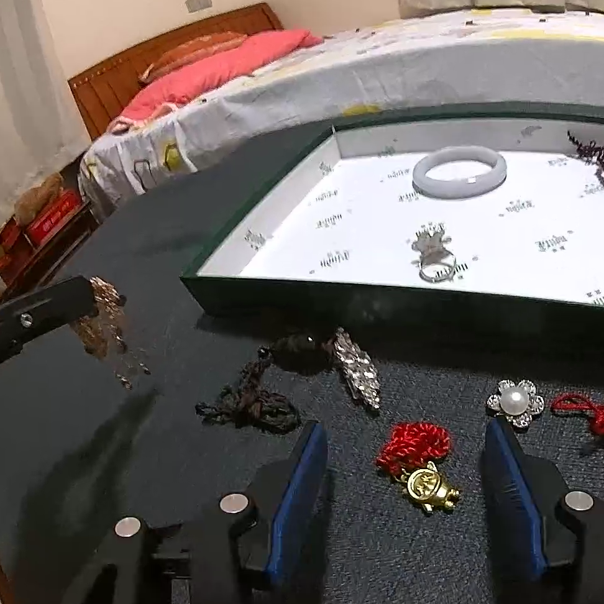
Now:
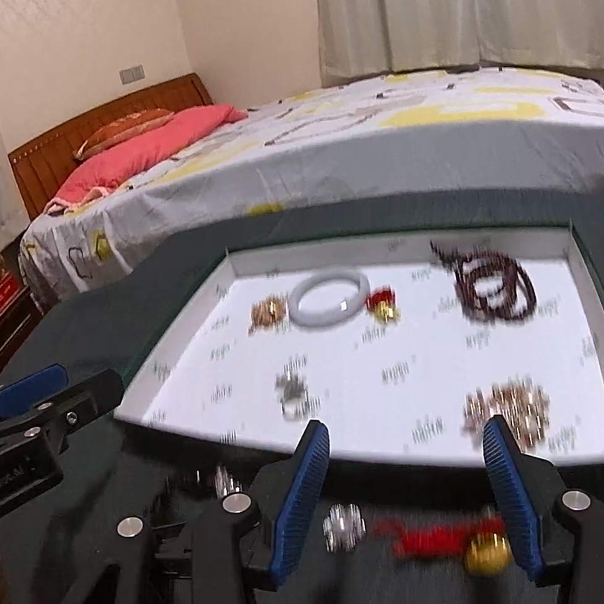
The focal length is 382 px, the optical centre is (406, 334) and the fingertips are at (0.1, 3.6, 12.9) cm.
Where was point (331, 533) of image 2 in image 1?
[501, 408]
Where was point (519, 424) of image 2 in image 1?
out of view
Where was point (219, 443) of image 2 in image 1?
[354, 285]
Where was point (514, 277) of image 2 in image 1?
out of view
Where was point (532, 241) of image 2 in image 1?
out of view
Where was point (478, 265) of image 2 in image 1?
out of view
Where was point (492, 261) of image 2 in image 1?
out of view
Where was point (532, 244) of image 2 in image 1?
out of view
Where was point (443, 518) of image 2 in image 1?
out of view
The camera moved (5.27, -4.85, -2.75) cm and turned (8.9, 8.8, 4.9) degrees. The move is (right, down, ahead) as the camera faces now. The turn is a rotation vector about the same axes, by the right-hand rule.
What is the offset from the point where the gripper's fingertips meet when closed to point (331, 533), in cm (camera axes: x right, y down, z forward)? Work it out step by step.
In image 1: (501, 408)
Lens distortion: too large to triangulate
Depth ≈ 16.3 cm
Right of the camera ≈ -3.6 cm
Down from the camera ≈ 9.6 cm
Offset = (right, down, depth) - fingertips = (-3.6, 9.6, 16.3) - (0.1, 3.6, 12.9) = (-3.7, 6.0, 3.4) cm
Would closing now pinch that exact spot? no
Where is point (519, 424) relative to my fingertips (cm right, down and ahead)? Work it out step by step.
In image 1: out of view, so can't triangulate
Depth ≈ 18.7 cm
Right of the camera ≈ 5.8 cm
Down from the camera ≈ 4.7 cm
Offset = (right, down, depth) - fingertips = (5.8, 4.7, 18.7) - (0.1, 3.6, 12.9) = (5.7, 1.1, 5.8) cm
Would closing now pinch that exact spot? no
